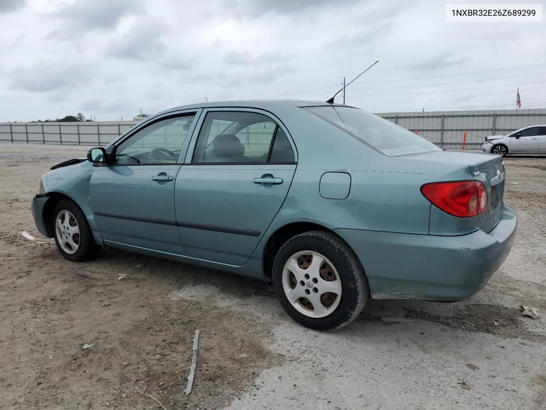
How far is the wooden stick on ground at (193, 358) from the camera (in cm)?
247.5
